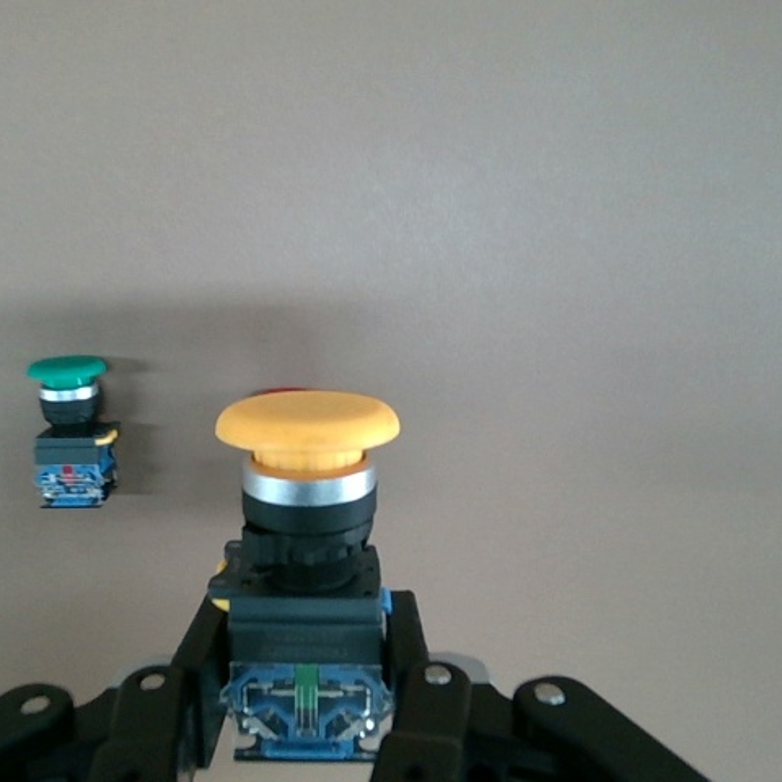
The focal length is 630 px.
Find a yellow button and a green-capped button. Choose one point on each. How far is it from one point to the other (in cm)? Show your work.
Yellow button: at (294, 430), depth ~ 13.6 cm
Green-capped button: at (62, 373), depth ~ 32.4 cm
Difference across the image ~ 13.7 cm
Depth difference = 32.4 - 13.6 = 18.8 cm
Total distance = sqrt(difference across the image**2 + depth difference**2) = sqrt(13.7**2 + 18.8**2) = 23.3 cm
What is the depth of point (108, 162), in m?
0.329
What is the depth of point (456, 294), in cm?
35.3
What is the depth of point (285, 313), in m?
0.350
